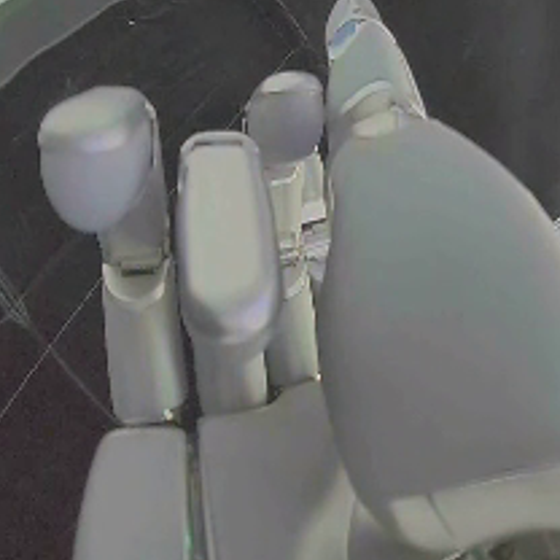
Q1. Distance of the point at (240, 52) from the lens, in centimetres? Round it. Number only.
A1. 92

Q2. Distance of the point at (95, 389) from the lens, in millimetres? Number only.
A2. 673

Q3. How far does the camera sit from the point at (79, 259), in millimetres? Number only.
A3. 693

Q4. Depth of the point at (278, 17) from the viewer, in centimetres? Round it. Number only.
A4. 96

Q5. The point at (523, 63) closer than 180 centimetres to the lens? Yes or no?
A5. yes

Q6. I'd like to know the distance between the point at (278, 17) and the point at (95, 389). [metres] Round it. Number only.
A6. 0.90

